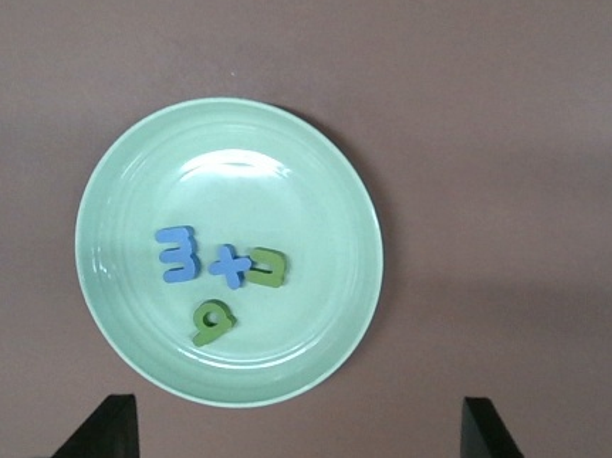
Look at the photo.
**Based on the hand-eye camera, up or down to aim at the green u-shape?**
Should be up.

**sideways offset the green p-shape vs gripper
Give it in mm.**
That's 71 millimetres to the left.

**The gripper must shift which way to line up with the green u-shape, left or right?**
Easy: left.

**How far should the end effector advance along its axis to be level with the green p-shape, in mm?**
Approx. 210 millimetres.

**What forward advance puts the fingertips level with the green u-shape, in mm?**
The green u-shape: 205 millimetres.

